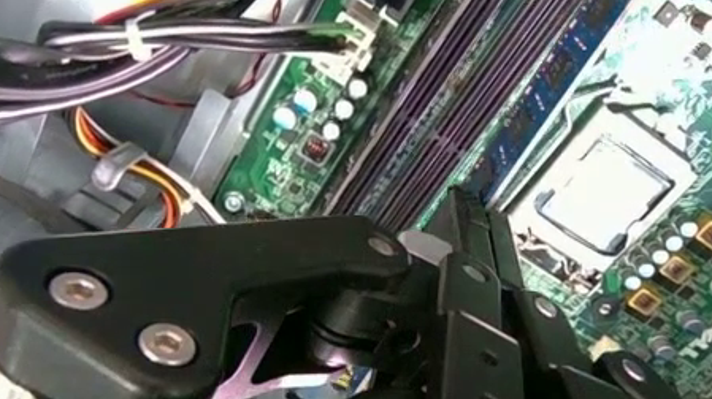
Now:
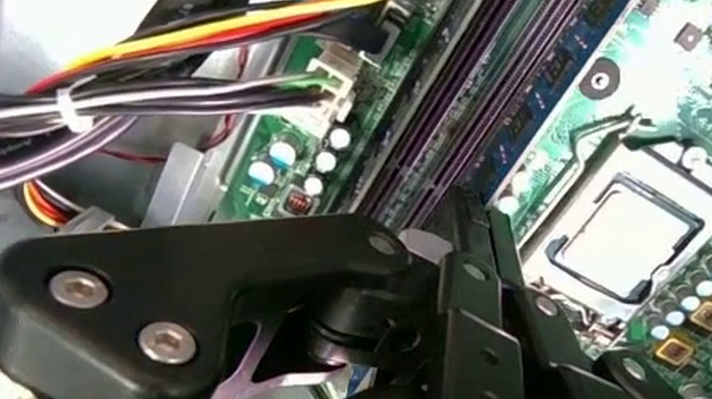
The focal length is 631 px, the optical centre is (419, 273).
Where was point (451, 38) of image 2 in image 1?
[461, 3]
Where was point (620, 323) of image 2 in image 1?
[598, 274]
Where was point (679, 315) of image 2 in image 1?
[650, 268]
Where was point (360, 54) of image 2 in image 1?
[381, 13]
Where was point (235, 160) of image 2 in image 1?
[259, 108]
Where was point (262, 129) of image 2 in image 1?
[287, 78]
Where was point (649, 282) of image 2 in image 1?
[624, 236]
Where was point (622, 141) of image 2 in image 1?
[606, 105]
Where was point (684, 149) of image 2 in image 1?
[659, 115]
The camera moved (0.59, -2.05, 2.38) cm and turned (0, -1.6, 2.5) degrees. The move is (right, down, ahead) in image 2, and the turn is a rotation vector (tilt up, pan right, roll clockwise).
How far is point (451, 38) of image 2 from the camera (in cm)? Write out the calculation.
In image 1: (461, 3)
Lens distortion: small
Corrected for the turn = (461, 3) rotated by (0, 1.6, -2.5) degrees = (467, 0)
Shift in y = 0 - 38 = -38 px
Pixels from centre = 0 - 273 = -273 px
Depth = (focal length * move down - pixels from centre * move ahead) / shift = (631 * (-2.05) - (-273) * 2.38) / (-38) = (-1293.55 - (-649.74)) / (-38) = -643.81 / (-38) = 16.9 cm
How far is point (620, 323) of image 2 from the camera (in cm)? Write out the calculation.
In image 1: (598, 274)
Lens distortion: small
Corrected for the turn = (598, 274) rotated by (0, 1.6, -2.5) degrees = (617, 266)
Shift in y = 266 - 323 = -57 px
Pixels from centre = 266 - 273 = -7 px
Depth = (focal length * move down - pixels from centre * move ahead) / shift = (631 * (-2.05) - (-7) * 2.38) / (-57) = (-1293.55 - (-16.66)) / (-57) = -1276.89 / (-57) = 22.4 cm
